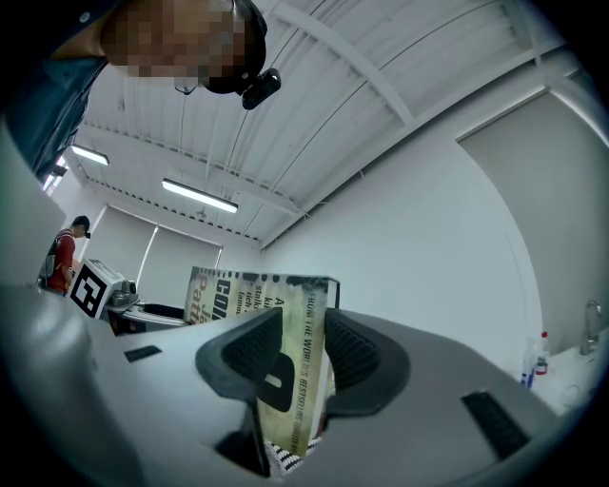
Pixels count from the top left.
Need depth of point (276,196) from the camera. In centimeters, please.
206 centimeters

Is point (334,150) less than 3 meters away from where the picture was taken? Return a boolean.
true

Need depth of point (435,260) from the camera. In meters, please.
0.72 meters

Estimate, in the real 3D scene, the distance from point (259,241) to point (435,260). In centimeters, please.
360 centimeters

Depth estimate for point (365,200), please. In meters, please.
1.37 meters

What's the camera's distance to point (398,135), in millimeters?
972 millimeters

